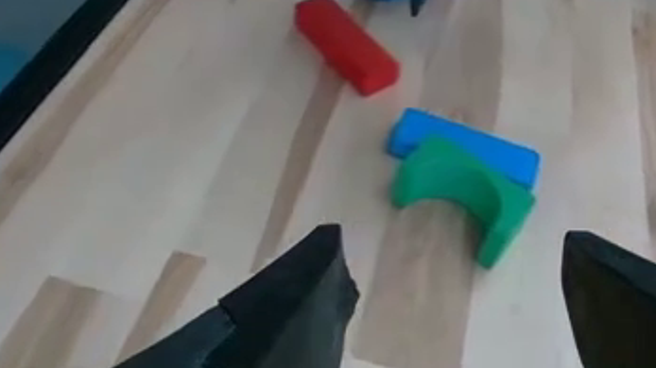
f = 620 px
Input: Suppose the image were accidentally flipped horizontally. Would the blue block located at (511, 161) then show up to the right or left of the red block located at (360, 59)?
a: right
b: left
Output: b: left
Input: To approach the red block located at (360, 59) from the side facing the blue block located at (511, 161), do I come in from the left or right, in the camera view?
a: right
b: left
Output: a: right
